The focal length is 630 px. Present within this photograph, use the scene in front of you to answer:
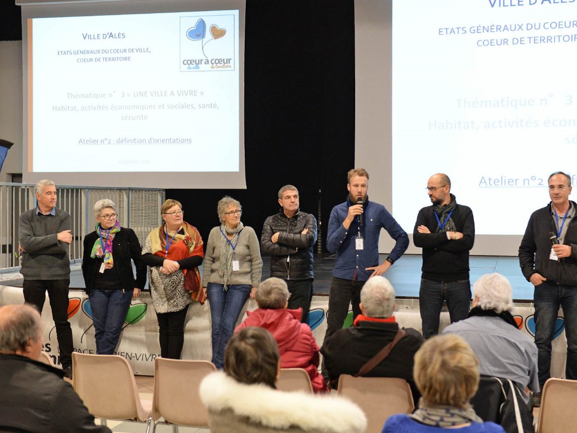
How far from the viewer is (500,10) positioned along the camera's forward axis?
632cm

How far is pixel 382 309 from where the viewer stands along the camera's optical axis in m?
2.71

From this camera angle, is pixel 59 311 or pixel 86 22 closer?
pixel 59 311

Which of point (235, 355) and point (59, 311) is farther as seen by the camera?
point (59, 311)

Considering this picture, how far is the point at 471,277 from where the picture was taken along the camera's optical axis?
18.2 feet

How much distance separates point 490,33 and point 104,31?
4641mm

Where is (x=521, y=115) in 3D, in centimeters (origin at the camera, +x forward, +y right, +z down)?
(629, 232, -100)

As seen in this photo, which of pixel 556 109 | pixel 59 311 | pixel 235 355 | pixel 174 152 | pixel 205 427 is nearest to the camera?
pixel 235 355

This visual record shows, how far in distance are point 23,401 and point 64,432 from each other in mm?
141

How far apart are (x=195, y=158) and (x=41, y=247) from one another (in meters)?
3.50

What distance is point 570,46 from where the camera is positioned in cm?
619

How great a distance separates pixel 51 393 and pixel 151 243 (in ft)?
8.78

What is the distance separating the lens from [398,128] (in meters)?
6.79

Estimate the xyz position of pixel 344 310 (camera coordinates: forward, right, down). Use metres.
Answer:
(4.20, 0.37, 0.63)

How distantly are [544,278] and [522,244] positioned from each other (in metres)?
0.28

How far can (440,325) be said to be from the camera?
14.5 ft

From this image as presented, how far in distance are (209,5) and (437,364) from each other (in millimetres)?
6792

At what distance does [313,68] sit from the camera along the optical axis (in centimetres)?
840

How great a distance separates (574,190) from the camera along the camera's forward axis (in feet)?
20.1

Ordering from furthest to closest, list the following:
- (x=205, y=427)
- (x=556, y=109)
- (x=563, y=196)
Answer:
(x=556, y=109) > (x=563, y=196) > (x=205, y=427)

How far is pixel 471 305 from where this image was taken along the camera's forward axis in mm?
4336

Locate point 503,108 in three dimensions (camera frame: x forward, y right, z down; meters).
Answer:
(6.34, 2.15, -1.08)
